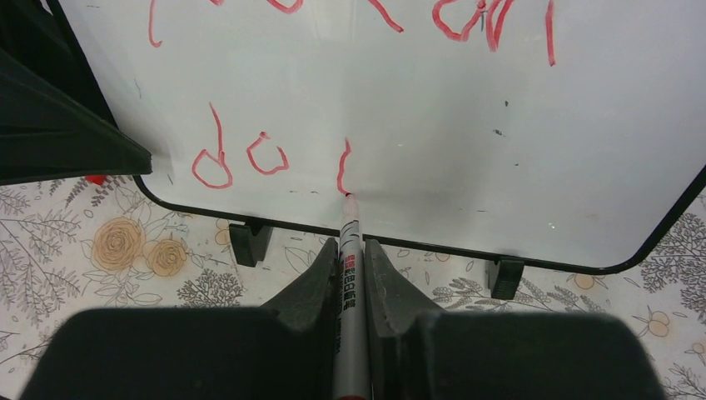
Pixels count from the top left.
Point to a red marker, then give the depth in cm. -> (347,276), 12.3 centimeters
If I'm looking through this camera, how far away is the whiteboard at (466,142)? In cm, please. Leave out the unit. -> 16.9
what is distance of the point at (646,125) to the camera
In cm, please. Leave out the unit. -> 15.0
